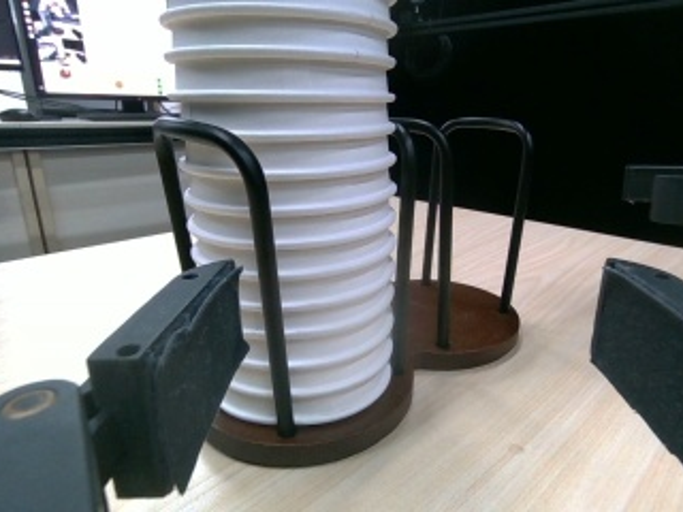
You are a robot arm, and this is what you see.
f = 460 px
Prompt: Tell me whether the cups @ 287,214 is closer to the camera than the surface at 579,152.
(1) No
(2) Yes
Response: (2)

Prompt: Tell me whether the surface at 626,304 is closer to the camera than the surface at 553,289.
(1) Yes
(2) No
Response: (1)

Prompt: Tell me whether the surface at 398,269 is closer to the camera than the surface at 598,171.
(1) No
(2) Yes
Response: (2)

Prompt: Tell me whether the surface at 30,109 is closer to the camera than the surface at 534,210.
(1) Yes
(2) No
Response: (2)

Prompt: Determine the distance from the surface at 579,152 to the cups @ 287,214.
(1) 61.0 cm
(2) 106.1 cm
Response: (2)

Prompt: Measure the straight-line distance from the surface at 553,289 to the surface at 626,304.
(1) 11.8 cm
(2) 18.8 cm
(3) 47.7 cm
(4) 30.0 cm
Response: (4)

Prompt: How far does the surface at 534,210 sit from the surface at 30,109?
(1) 642.1 cm
(2) 318.0 cm
(3) 157.5 cm
Response: (3)

